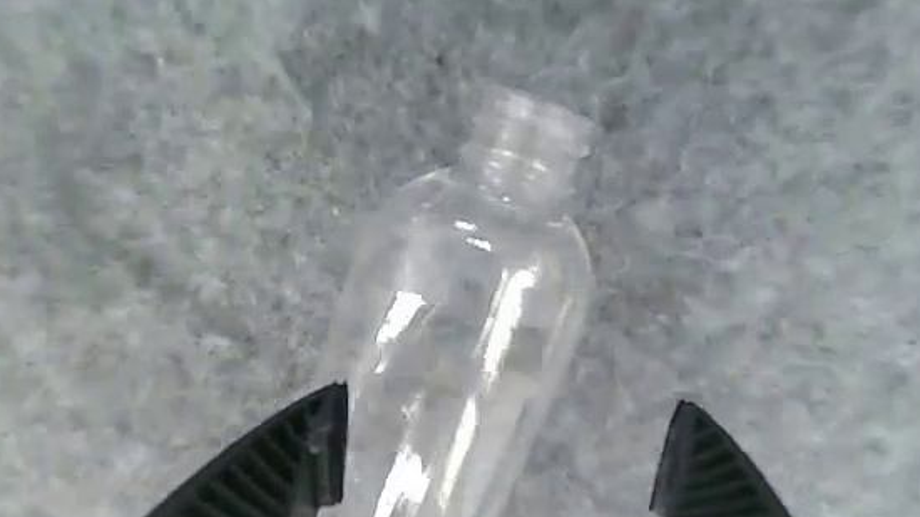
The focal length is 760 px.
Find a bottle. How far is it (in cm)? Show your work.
Pixel: (465, 298)
Edge pixels: (321, 363), (533, 435)
Size in the image = sqrt((533 - 321)^2 + (435 - 363)^2) = 224 px
Real size ≈ 4.8 cm
Depth = focal length * real size / size in the image = 760 * 4.8 / 224 = 16.3 cm
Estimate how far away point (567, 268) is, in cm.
14.9
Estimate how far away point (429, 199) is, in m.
0.146
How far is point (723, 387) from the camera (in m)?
0.158
